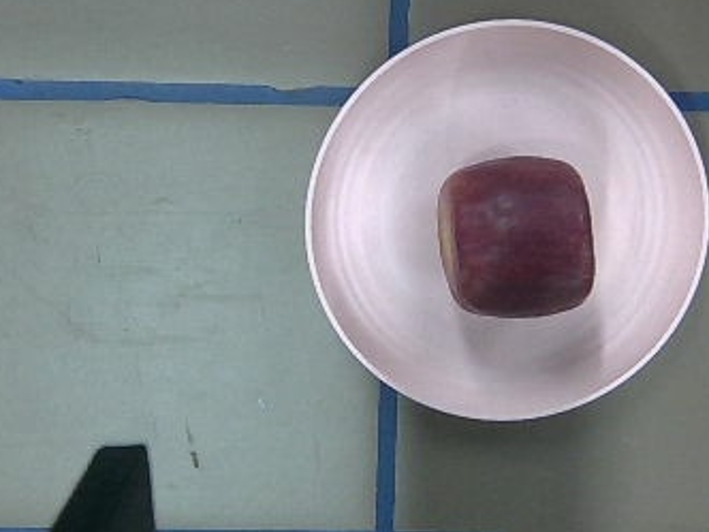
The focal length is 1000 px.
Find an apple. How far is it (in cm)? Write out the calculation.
Location: (515, 227)
Edges: (508, 156), (523, 316)
Apparent size = √((523 − 508)² + (316 − 156)²) = 161 px
Physical size ≈ 7.1 cm
Distance = focal length × physical size / apparent size = 1000 × 7.1 / 161 = 44.1 cm
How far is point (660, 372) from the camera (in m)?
0.524
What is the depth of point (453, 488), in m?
0.532
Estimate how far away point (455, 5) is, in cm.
49.2
